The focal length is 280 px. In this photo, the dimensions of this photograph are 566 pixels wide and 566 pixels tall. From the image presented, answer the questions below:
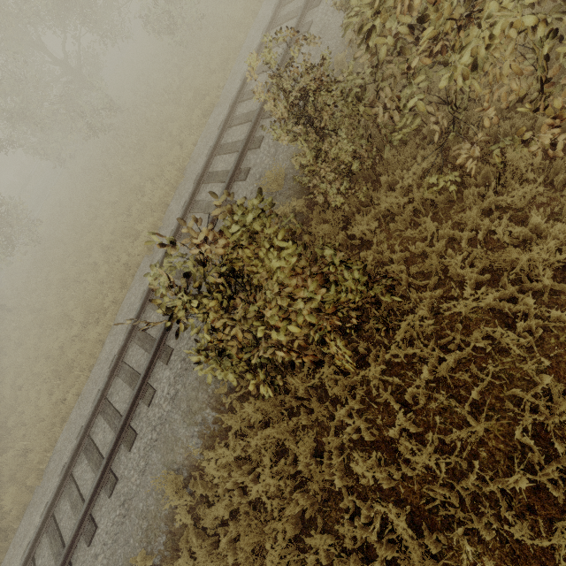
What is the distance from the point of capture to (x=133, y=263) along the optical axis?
10.3 metres

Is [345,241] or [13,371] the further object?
[13,371]

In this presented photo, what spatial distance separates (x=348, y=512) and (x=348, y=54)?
10280 mm

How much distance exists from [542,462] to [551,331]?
1652 millimetres

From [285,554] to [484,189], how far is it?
22.0ft

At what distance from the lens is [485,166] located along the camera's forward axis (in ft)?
15.2

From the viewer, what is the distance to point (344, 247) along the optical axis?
5.89m

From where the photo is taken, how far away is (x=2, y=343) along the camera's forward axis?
15430 mm

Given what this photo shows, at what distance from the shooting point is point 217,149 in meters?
9.09

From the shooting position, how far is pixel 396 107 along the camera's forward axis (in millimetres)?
4027

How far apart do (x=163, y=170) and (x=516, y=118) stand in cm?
1140

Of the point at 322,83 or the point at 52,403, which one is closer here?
the point at 322,83

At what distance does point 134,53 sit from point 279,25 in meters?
19.2

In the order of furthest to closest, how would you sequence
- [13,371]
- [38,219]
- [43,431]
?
[38,219] → [13,371] → [43,431]

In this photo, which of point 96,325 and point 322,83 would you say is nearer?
point 322,83

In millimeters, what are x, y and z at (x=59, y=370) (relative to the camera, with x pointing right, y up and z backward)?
(-8402, -3278, -10648)

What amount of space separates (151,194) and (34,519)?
1130 centimetres

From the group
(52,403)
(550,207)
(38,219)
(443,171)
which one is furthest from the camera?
(38,219)

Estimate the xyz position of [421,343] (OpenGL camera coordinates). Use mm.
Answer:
(2271, -994, -4645)

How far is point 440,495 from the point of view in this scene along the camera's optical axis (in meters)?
3.82

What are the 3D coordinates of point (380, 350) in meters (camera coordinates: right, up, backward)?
(1.58, -1.10, -4.59)

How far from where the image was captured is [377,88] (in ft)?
15.7

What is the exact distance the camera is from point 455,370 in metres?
4.25
